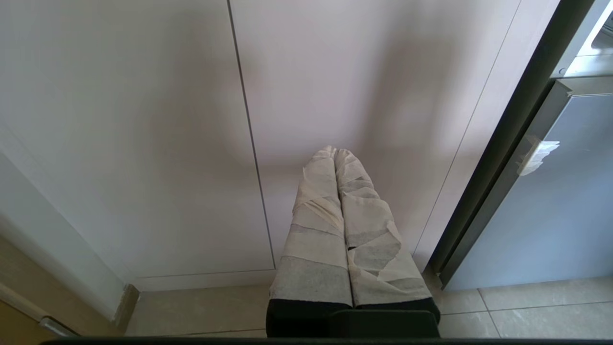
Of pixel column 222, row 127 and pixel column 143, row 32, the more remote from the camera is pixel column 222, row 127.
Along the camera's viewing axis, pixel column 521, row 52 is 55.7 centimetres out.
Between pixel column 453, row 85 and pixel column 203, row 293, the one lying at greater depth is pixel column 203, row 293.
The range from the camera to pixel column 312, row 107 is 60.7 centimetres.
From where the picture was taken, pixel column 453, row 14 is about 50.1 centimetres away.
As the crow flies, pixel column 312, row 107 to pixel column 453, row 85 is 27.0 centimetres.
